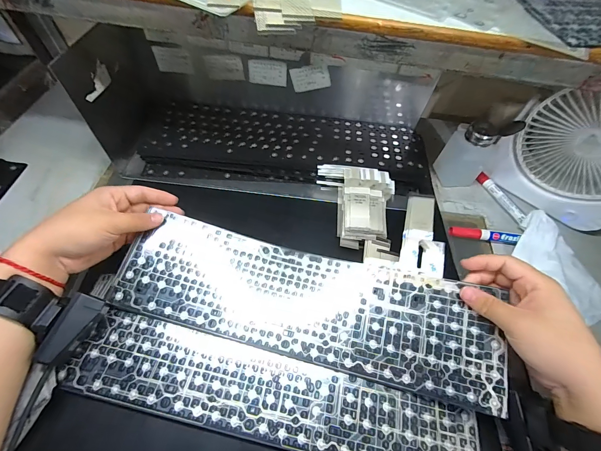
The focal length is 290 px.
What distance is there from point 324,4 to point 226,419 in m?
0.395

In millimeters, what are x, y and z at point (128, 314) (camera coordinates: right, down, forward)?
(-196, 102, 334)

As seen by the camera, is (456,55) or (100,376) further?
(100,376)

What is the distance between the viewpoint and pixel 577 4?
30.1 centimetres

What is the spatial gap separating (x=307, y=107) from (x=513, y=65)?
0.324 m

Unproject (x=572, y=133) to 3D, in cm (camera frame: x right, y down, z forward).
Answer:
(36.9, -12.5, 39.7)

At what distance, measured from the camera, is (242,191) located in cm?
44.7

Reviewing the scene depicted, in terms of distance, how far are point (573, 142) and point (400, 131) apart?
0.235 meters

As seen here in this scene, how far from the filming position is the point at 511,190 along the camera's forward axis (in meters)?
0.492

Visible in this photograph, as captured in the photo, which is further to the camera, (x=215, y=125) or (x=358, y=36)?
(x=215, y=125)

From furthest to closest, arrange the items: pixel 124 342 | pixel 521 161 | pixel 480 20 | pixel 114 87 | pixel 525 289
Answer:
1. pixel 521 161
2. pixel 114 87
3. pixel 124 342
4. pixel 525 289
5. pixel 480 20

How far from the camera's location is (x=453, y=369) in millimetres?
300

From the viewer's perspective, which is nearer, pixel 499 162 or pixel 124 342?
pixel 124 342

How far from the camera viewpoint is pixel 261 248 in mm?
375

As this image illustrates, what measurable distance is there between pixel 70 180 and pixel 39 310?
0.241 meters

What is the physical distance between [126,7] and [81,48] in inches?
5.29

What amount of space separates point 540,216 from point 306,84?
0.411 m

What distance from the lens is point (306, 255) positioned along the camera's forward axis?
375mm

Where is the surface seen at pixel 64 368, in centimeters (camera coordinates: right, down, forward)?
(-24.1, 14.6, 30.0)

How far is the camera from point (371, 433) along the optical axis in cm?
28.7

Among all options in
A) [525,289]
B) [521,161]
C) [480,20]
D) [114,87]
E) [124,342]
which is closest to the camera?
[480,20]

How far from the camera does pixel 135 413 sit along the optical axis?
28.4cm

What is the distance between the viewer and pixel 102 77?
39.1 cm
